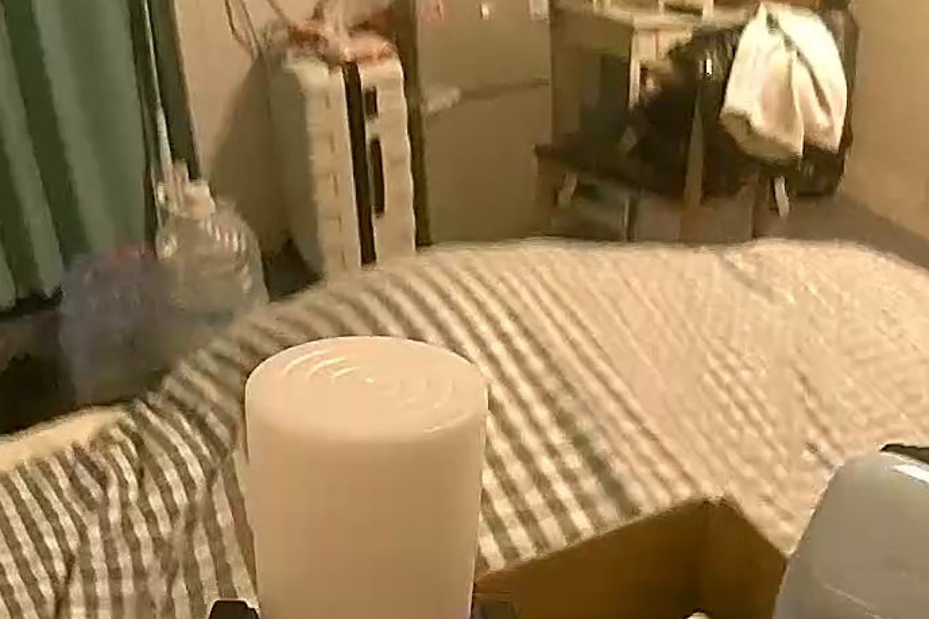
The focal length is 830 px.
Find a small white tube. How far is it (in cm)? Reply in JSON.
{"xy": [364, 433], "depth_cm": 9.7}
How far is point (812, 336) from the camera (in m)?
0.710
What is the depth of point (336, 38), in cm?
192.1
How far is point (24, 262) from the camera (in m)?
2.274
